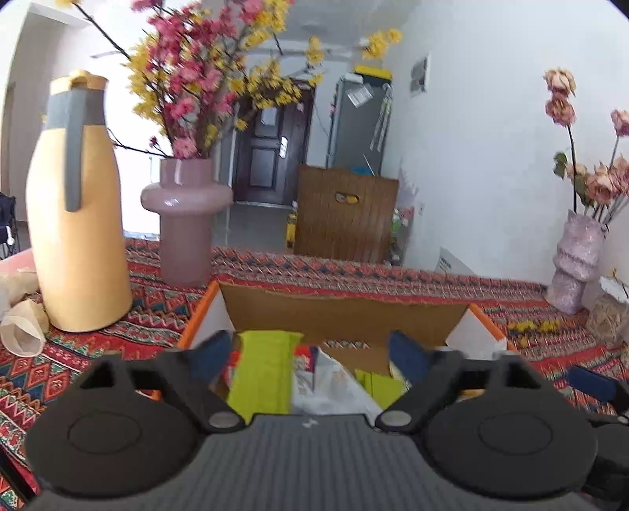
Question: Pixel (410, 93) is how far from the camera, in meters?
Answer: I'd estimate 2.09 meters.

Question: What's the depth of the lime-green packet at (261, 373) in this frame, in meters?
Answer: The depth is 0.18 meters.

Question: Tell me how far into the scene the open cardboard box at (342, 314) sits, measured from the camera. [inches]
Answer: The camera is 13 inches from the open cardboard box at (342, 314).

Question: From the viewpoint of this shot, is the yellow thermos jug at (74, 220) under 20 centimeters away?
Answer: No

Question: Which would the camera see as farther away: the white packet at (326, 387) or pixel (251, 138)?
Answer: My answer is pixel (251, 138).

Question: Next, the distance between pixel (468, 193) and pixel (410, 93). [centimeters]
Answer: approx 135 centimeters

